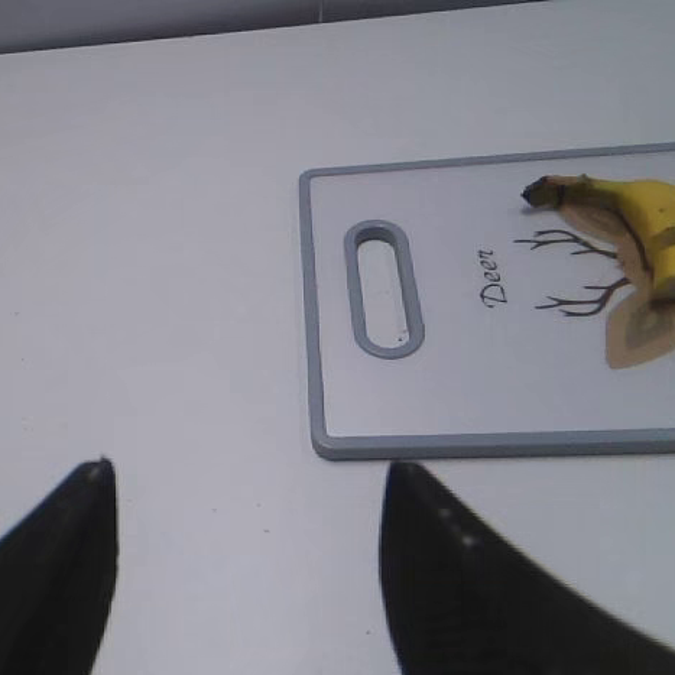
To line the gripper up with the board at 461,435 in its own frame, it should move 11.2 cm to the right and 10.6 cm down.
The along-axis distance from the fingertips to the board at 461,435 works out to 21.8 cm.
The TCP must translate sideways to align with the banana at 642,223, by 23.3 cm to the right.
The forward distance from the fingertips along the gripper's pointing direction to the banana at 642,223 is 31.1 cm.
